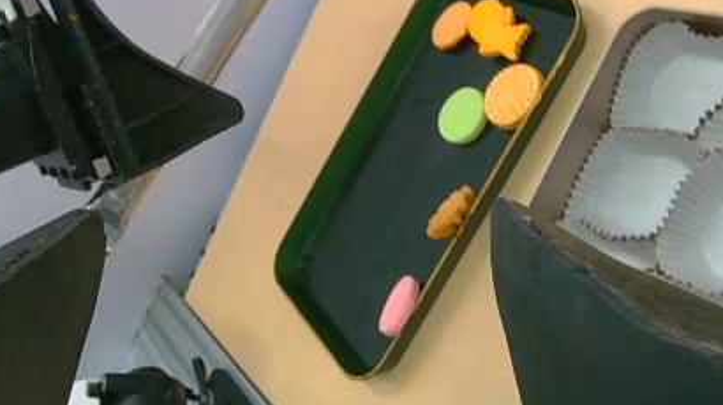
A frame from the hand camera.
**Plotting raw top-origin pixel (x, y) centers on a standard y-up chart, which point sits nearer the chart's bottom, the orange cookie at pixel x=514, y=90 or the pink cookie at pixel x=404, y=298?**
The orange cookie.

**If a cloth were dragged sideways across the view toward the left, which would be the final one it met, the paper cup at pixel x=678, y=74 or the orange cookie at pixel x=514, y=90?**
The orange cookie.

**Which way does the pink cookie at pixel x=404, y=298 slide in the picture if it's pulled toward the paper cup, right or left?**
Right.

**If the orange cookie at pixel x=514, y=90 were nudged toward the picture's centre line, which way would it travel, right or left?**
Left.

